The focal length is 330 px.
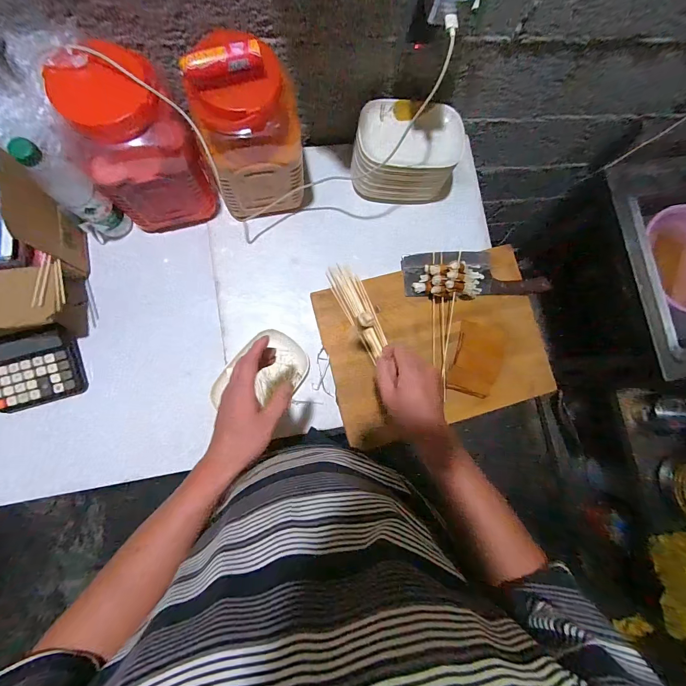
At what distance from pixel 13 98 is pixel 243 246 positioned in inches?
14.34

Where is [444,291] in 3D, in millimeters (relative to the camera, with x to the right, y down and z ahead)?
(193, -99, 628)

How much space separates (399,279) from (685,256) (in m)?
1.056

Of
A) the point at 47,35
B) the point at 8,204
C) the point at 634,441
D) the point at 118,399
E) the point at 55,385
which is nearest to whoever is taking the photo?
the point at 47,35

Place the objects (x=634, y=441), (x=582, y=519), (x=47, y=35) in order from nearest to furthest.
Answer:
1. (x=47, y=35)
2. (x=634, y=441)
3. (x=582, y=519)

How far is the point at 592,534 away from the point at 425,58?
1780mm

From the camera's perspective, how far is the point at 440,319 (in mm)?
662

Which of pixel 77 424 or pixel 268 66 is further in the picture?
pixel 77 424

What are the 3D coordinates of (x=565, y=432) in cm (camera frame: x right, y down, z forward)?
(99.2, 39.7, 147.5)

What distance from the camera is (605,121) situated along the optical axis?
0.812 metres

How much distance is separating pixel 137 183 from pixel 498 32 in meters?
0.641

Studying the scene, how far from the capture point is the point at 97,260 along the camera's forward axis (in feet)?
2.103

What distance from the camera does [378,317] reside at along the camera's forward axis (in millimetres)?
675

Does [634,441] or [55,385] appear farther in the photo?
[634,441]

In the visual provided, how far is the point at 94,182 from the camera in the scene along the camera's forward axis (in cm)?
51.9

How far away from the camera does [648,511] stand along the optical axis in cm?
118.4

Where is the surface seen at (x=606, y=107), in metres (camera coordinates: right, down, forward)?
(0.630, -0.562, 0.790)

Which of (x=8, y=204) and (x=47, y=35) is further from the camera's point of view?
(x=8, y=204)

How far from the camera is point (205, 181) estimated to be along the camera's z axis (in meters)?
0.588

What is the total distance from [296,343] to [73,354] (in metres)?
0.405

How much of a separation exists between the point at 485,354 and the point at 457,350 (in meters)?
0.058

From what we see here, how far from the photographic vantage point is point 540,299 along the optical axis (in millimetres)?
1152

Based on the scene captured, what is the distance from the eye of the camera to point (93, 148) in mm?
486
